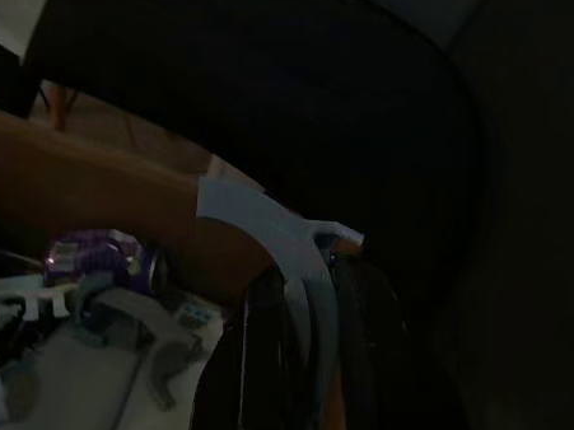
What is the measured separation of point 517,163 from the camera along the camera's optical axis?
0.392 m

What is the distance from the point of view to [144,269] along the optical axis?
41.5 cm

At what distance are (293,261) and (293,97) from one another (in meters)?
0.316

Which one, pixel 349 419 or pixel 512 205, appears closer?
pixel 349 419

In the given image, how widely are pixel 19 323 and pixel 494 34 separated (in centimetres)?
42.0

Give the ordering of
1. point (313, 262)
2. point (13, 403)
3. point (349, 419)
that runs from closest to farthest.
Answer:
point (349, 419), point (313, 262), point (13, 403)

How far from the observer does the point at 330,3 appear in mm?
380

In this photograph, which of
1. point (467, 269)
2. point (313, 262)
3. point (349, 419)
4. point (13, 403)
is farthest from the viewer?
point (467, 269)

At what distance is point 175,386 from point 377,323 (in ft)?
1.073

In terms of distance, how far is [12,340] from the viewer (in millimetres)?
357

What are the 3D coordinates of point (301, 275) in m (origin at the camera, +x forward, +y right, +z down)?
(0.095, 0.002, 0.011)

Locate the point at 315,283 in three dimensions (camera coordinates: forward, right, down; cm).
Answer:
(9.3, 0.5, 1.2)

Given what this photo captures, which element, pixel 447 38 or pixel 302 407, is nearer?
pixel 302 407

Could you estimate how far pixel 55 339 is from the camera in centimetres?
37.5

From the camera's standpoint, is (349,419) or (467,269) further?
(467,269)

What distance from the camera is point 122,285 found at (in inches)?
16.04

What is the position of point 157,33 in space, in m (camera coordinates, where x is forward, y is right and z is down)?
(0.402, -0.103, -0.143)

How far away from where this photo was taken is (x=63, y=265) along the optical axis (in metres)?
0.396

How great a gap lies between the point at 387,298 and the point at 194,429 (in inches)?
1.44

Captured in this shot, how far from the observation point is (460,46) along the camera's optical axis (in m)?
0.439

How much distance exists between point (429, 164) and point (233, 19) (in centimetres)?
18.5

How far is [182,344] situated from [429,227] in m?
0.209

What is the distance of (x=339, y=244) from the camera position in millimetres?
107
